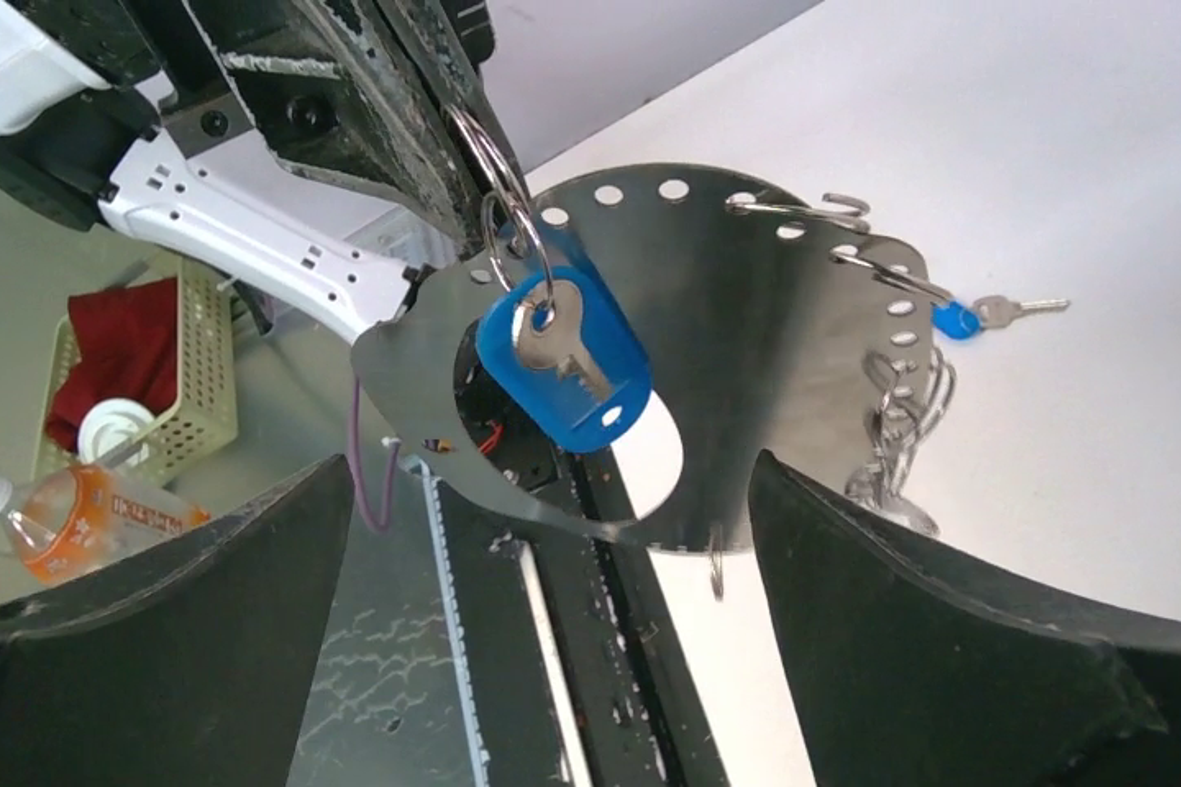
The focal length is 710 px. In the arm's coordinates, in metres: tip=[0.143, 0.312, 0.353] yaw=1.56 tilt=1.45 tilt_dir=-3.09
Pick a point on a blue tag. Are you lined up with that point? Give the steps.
Blue tag: pixel (581, 422)
Going straight down, the gripper lands at: (802, 693)
Offset right in the image ≈ 0.021 m, ignoring height (the point only appears left of the landing spot because of the viewpoint)
Offset up in the image ≈ -0.008 m, ignoring height (the point only appears above the landing spot because of the viewpoint)
Image right, in the arm's axes = (cos(yaw), sin(yaw)) = (cos(1.56), sin(1.56)) = (0.011, 1.000)
Image up, in the arm's axes = (-sin(yaw), cos(yaw)) = (-1.000, 0.011)
Move = offset right × image right + offset up × image up = 0.021 × (0.011, 1.000) + (-0.008) × (-1.000, 0.011) = (0.008, 0.021) m
New position = tip + move = (0.143, 0.312) + (0.008, 0.021) = (0.151, 0.333) m
Distance to move = √(0.008² + 0.021²) = 0.022 m
Lined up (within 0.02 m)? 0.022 ≥ 0.02, so no
